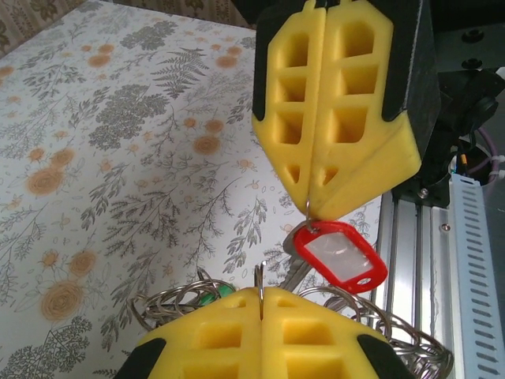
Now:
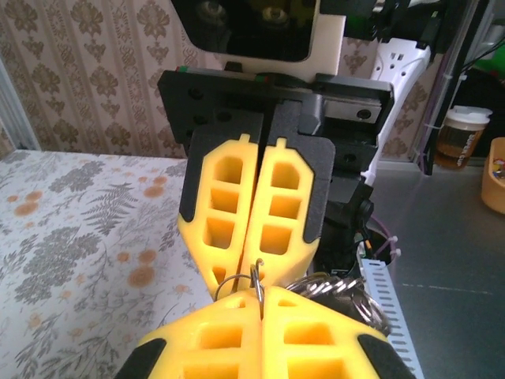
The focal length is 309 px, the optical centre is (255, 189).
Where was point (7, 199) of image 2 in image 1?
[81, 48]
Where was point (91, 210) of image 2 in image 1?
[161, 71]
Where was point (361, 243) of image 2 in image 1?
[455, 157]
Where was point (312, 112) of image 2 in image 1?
out of view
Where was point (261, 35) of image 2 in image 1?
moved
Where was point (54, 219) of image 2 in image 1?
[124, 74]
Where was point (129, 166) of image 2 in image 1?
[202, 31]
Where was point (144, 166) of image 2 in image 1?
[218, 34]
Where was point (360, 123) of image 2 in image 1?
moved
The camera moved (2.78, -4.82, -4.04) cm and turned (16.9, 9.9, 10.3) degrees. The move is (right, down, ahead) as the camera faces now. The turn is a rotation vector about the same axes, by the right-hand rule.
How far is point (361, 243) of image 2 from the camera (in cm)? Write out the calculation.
Match in image 1: (455, 157)
Lens distortion: small
Without the rotation = (455, 157) rotated by (-16.9, -9.9, -10.3) degrees = (386, 220)
Shift in x = 386 - 361 = 25 px
Pixels from centre = 386 - 255 = 131 px
Depth = (focal length × move right - pixels from centre × move ahead) / shift = (309 × 2.78 - 131 × (-4.04)) / 25 = (859.02 - (-529.24)) / 25 = 1388.26 / 25 = 55.5 cm
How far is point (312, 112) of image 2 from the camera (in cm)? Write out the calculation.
Match in image 1: out of view, so can't triangulate
Estimated depth ≈ 12.0 cm
